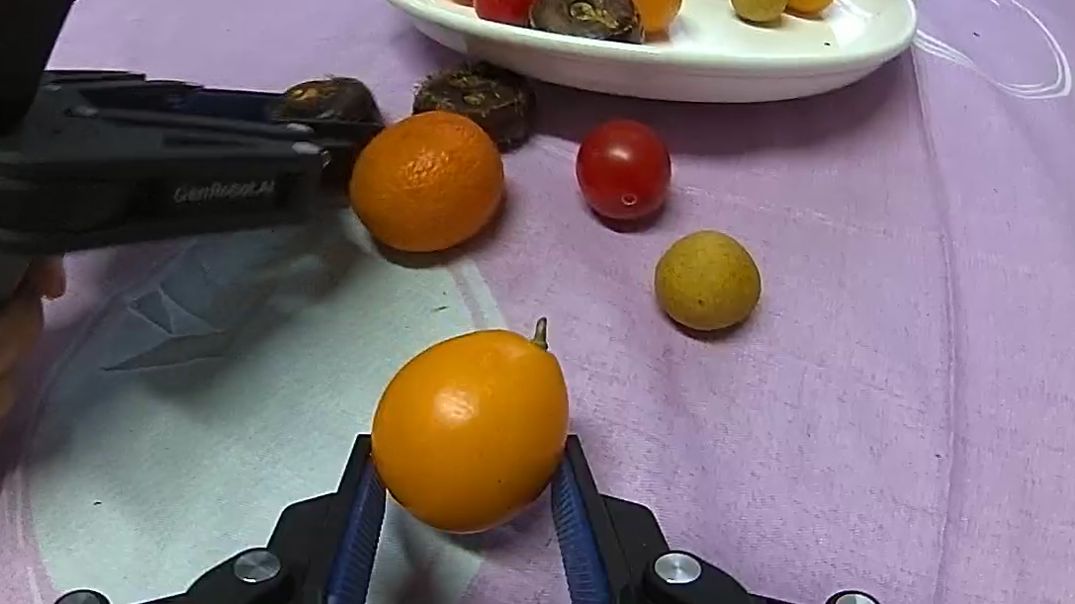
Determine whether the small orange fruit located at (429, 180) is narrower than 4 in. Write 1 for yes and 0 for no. 1
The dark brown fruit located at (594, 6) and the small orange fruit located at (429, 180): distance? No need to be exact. 4 in
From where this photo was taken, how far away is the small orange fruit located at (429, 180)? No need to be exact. 6 in
